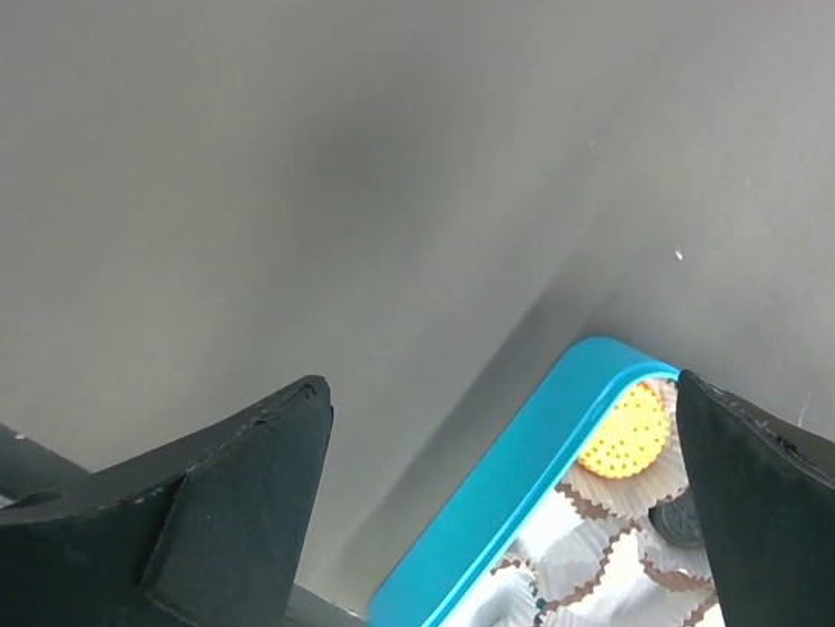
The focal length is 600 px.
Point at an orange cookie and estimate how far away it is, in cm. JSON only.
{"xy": [627, 441], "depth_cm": 27.5}
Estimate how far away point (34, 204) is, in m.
0.22
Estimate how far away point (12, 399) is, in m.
0.23
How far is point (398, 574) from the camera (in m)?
0.27
